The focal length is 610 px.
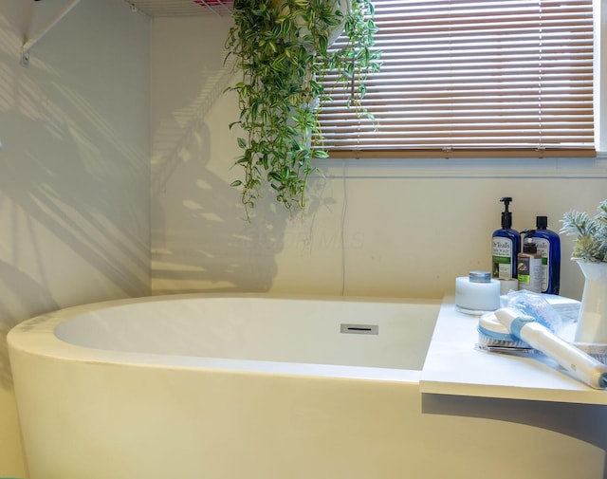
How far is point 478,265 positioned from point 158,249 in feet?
3.80

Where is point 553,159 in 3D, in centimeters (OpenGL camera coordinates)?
(79, 25, -195)

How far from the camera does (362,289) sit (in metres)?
2.14

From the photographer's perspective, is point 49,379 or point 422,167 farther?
point 422,167

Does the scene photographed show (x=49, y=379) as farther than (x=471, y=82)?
No

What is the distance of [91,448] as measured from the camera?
1199 mm

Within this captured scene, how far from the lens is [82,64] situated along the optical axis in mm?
1899

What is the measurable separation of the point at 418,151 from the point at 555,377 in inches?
44.0

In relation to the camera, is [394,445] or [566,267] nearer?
[394,445]

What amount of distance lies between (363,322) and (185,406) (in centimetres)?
87

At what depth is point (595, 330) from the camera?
1.12m

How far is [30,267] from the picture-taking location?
1.70 metres

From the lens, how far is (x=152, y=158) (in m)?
2.30

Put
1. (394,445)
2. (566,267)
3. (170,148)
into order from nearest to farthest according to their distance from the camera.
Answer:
(394,445)
(566,267)
(170,148)

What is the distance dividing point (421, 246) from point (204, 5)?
110 cm

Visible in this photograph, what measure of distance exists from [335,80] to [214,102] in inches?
17.7

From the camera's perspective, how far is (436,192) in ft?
6.72

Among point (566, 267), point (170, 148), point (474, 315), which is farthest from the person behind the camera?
point (170, 148)

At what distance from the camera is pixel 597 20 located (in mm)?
1868

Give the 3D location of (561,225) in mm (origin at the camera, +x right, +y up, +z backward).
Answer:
(820, 45, -1948)

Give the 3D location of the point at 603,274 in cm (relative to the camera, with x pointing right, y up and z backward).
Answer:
(54, -6, -111)

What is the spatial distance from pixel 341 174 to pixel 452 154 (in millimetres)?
379

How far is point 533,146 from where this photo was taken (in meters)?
1.94
